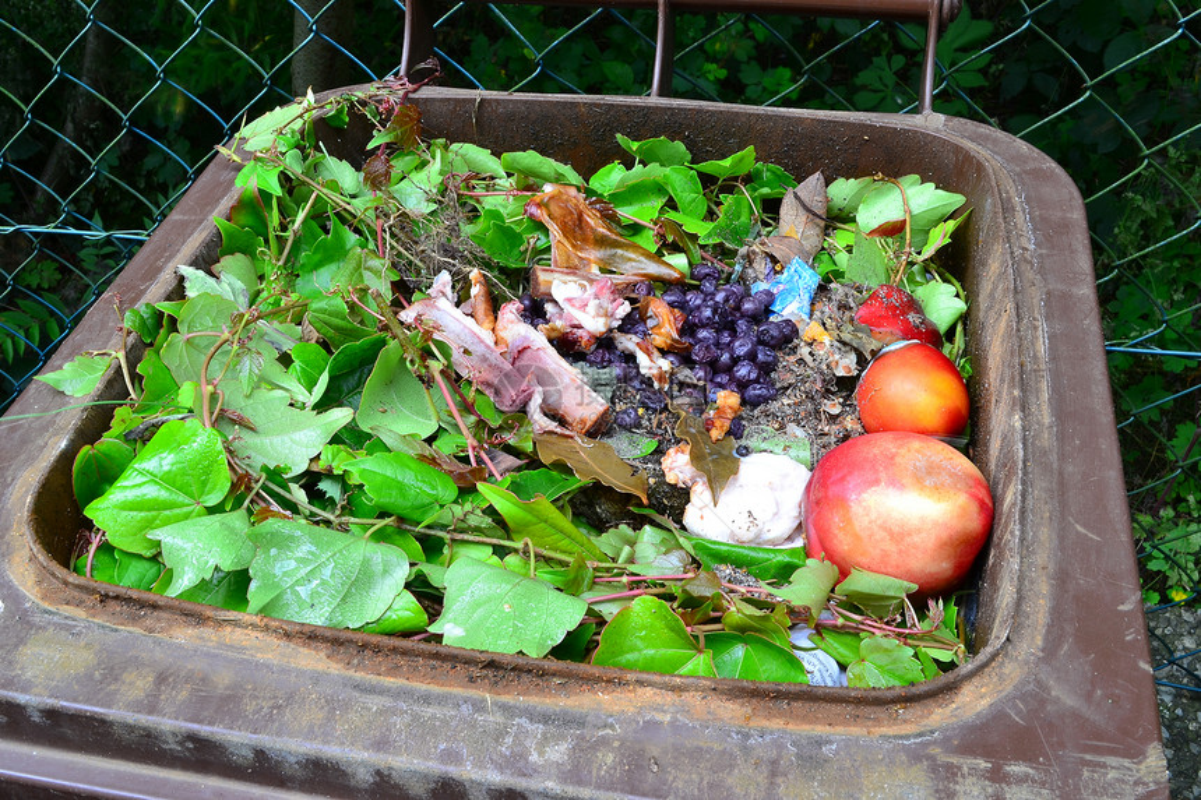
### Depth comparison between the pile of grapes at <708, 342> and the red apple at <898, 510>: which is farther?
The pile of grapes

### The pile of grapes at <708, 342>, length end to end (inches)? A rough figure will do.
5 in

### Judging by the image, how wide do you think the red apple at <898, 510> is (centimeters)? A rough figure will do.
8 cm

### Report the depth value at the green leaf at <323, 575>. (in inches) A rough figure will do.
20 in

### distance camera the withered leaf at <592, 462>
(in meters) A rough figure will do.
0.57 m

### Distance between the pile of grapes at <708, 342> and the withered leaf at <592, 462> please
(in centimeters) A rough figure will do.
10 cm

